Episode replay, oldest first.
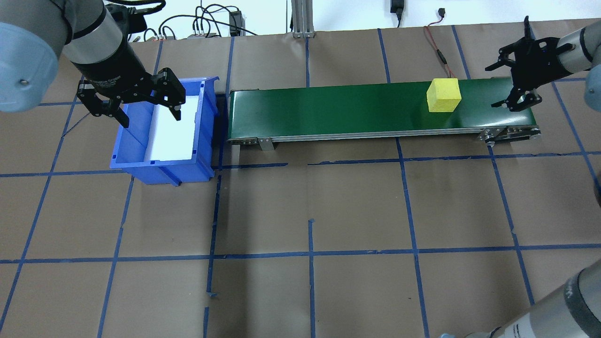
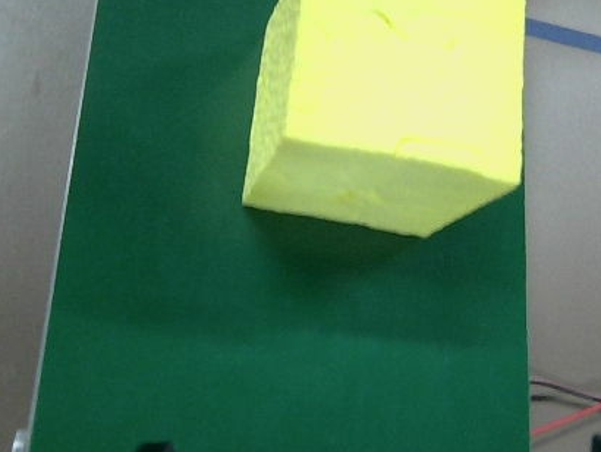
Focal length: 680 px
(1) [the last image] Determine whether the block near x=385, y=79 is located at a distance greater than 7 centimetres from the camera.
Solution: yep
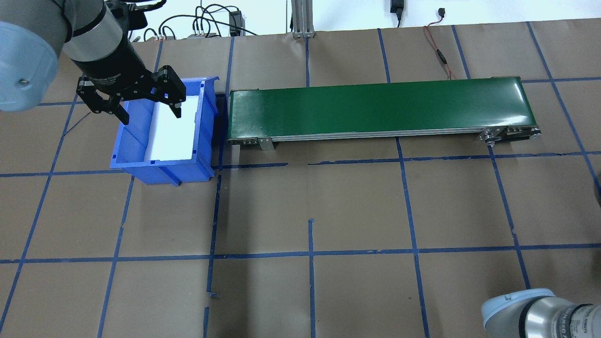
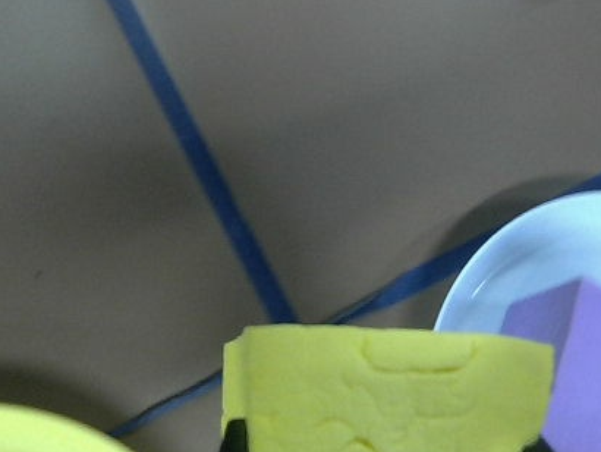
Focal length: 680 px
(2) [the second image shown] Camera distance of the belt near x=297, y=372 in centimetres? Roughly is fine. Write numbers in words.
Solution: twenty-one centimetres
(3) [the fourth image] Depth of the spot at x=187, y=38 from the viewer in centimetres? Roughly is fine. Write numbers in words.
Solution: thirty centimetres
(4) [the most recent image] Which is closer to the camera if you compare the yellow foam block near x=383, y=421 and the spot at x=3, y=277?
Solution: the yellow foam block near x=383, y=421
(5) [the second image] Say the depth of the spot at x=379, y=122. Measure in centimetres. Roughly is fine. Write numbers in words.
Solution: sixteen centimetres
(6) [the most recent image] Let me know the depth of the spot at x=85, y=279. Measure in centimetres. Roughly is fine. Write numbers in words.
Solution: twenty-seven centimetres
